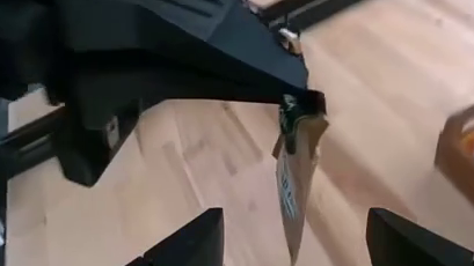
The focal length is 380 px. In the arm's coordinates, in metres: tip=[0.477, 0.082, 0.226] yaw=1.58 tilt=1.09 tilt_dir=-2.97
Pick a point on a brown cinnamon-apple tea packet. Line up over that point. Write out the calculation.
Brown cinnamon-apple tea packet: at (304, 124)
Spot straight below the gripper: below the image
Gap right in the image ≈ 0.003 m
Gap up in the image ≈ 0.030 m
Image right, in the arm's axes = (cos(yaw), sin(yaw)) = (cos(1.58), sin(1.58)) = (-0.009, 1.000)
Image up, in the arm's axes = (-sin(yaw), cos(yaw)) = (-1.000, -0.009)
Move = gap right × image right + gap up × image up = 0.003 × (-0.009, 1.000) + 0.030 × (-1.000, -0.009) = (-0.030, 0.003) m
New position = tip + move = (0.477, 0.082) + (-0.030, 0.003) = (0.447, 0.085) m
Distance to move = √((-0.030)² + 0.003²) = 0.030 m
Already lined up (within 0.02 m)? 0.030 ≥ 0.02, so no
